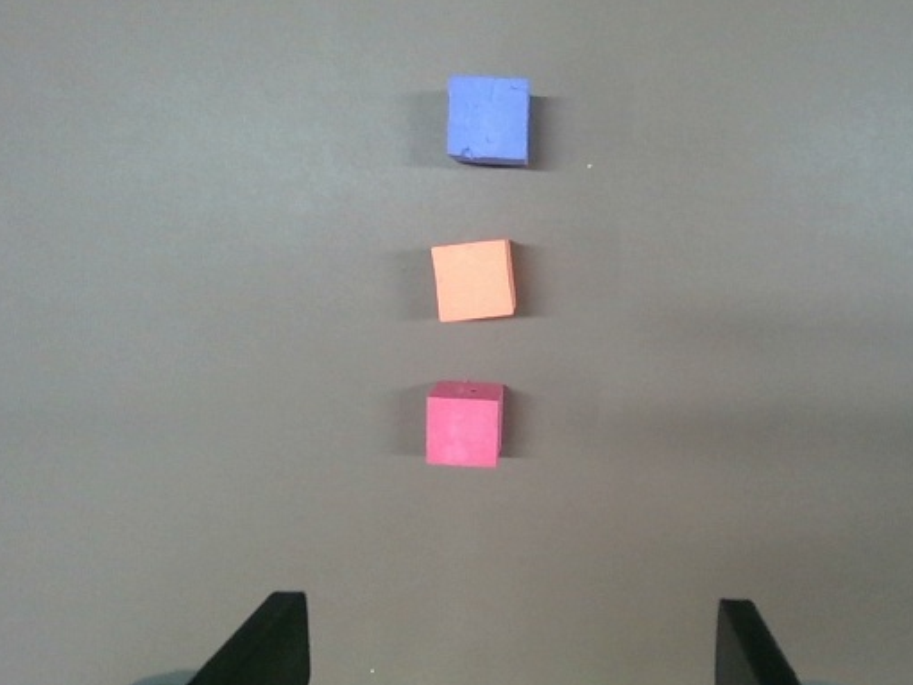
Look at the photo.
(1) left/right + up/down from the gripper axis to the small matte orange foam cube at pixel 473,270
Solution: left 2.2 in, up 4.4 in
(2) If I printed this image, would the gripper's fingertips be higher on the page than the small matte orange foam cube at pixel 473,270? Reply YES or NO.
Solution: NO
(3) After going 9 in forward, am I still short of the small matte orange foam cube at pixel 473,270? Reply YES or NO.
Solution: YES
